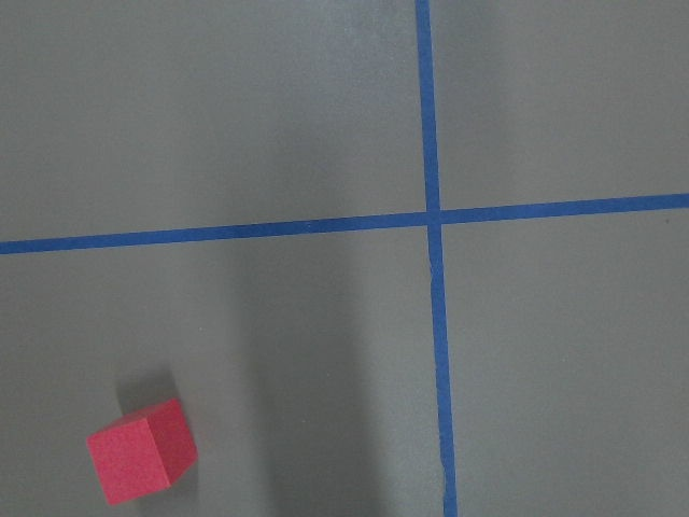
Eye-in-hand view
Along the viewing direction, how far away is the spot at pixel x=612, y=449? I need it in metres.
About 0.356 m.
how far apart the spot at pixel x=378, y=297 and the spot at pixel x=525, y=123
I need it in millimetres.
Roughly 164 mm in a straight line.
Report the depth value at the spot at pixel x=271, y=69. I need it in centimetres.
Its depth is about 37.4 cm.
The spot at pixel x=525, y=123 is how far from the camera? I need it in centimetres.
Approximately 35.4 cm.
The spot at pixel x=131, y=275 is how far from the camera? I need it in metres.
That's 0.392 m.
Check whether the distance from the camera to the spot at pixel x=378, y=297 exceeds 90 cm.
nope
